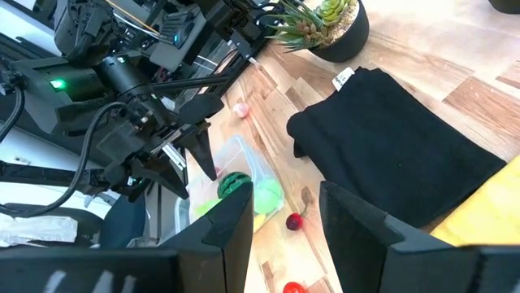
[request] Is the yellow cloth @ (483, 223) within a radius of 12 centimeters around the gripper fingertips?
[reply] nope
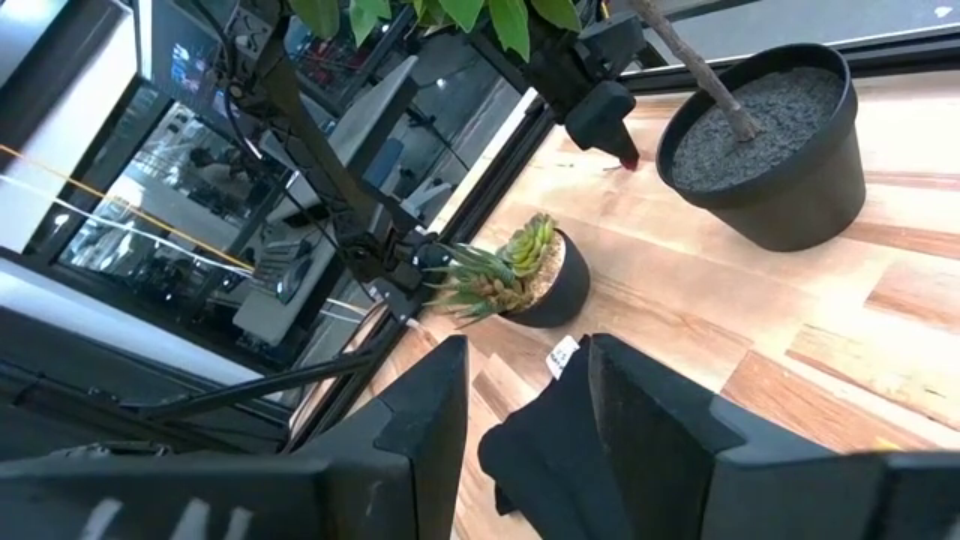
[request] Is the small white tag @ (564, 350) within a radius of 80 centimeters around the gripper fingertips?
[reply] yep
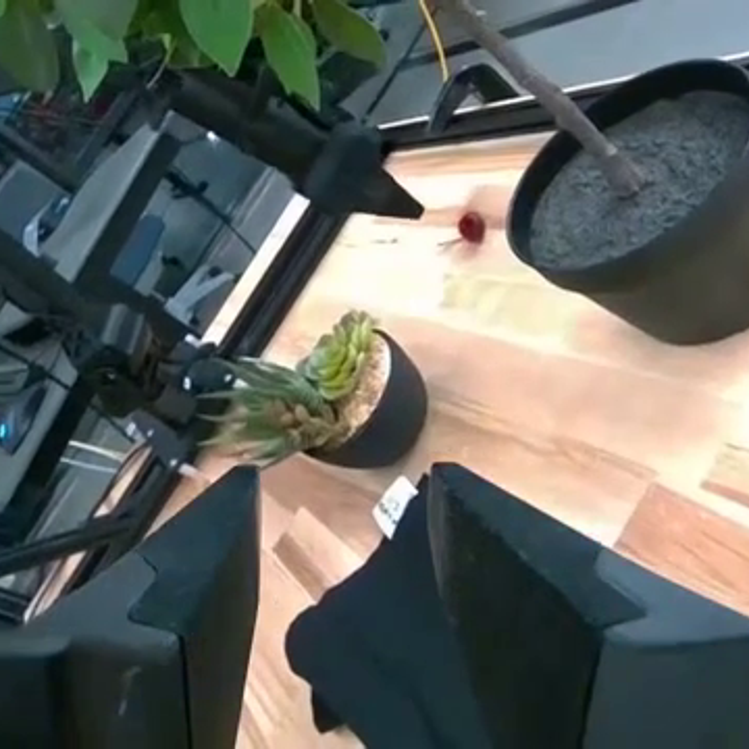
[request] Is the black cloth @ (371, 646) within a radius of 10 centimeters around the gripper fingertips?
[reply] nope
